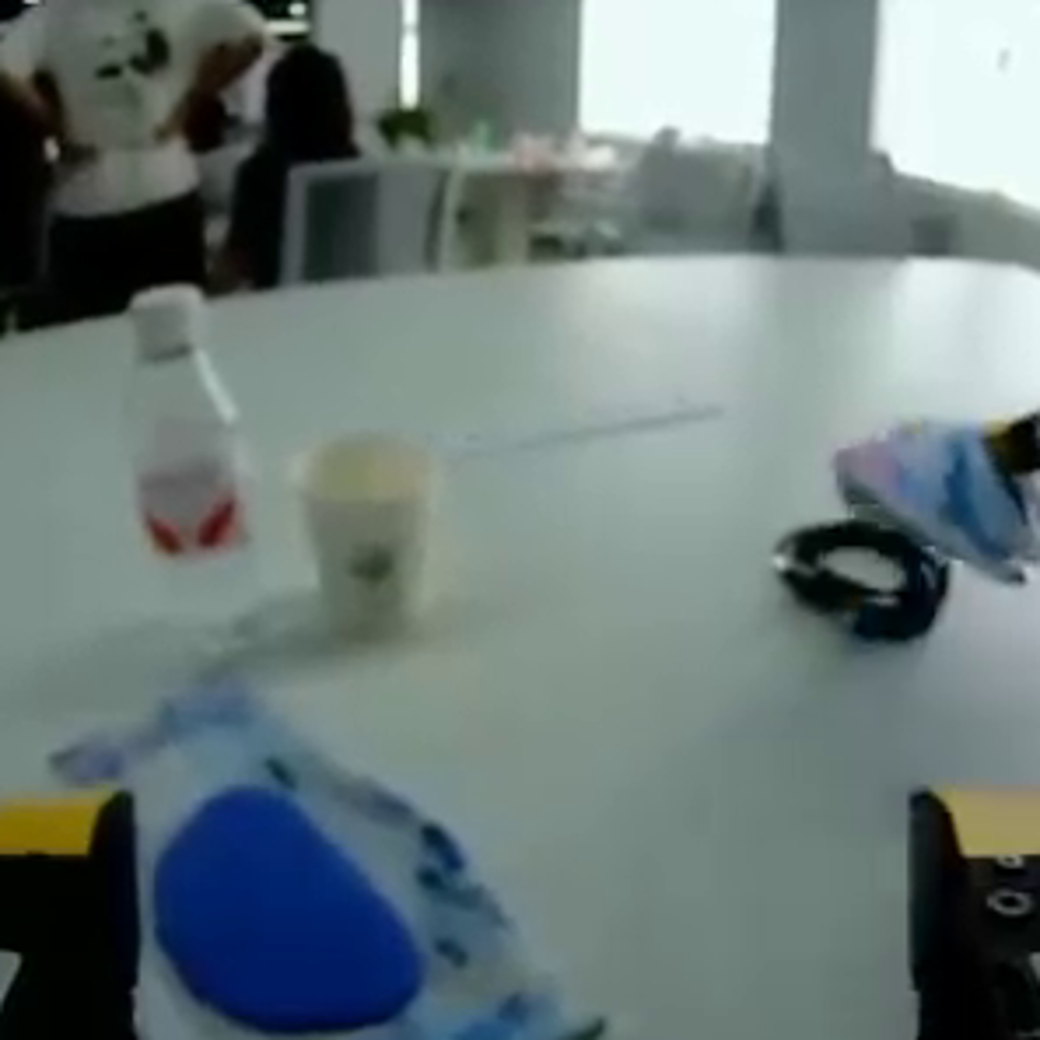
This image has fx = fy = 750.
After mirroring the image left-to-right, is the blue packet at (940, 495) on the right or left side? left
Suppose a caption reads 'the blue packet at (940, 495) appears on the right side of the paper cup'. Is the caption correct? yes
